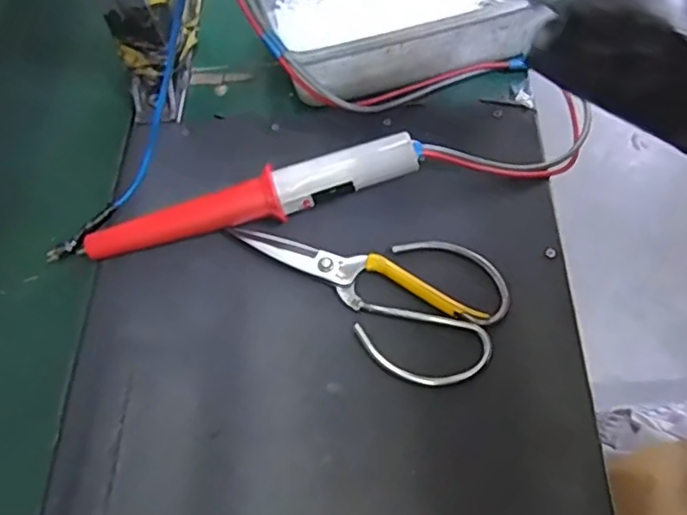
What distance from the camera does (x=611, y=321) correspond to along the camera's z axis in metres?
1.152

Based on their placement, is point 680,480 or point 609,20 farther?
point 680,480

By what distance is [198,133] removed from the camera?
520mm

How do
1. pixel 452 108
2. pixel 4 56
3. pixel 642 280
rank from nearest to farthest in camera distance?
pixel 452 108, pixel 4 56, pixel 642 280

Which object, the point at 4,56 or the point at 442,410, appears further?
the point at 4,56

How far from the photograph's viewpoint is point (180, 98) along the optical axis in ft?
1.784

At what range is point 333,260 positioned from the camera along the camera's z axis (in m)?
0.435

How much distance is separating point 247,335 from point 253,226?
0.285 ft

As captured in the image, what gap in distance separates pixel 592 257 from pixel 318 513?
0.985 m

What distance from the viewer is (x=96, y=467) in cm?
38.6

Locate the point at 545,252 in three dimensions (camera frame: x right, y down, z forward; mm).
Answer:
(143, -3, 432)

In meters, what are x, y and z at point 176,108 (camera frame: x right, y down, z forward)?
(-0.146, -0.130, 0.532)

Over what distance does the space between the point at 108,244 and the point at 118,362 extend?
9.0 centimetres

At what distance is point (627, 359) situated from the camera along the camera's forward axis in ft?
3.663

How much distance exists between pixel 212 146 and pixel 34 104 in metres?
0.186

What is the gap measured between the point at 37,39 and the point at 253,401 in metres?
0.425

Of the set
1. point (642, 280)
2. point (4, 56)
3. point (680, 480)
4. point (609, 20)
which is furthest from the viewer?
point (642, 280)

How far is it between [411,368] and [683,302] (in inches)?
37.55

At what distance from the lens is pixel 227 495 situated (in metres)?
0.369

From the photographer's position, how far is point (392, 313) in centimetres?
41.6

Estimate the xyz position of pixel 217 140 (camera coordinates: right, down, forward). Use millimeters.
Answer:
(-106, -99, 515)

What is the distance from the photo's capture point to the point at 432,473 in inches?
14.52

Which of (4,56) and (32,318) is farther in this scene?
(4,56)
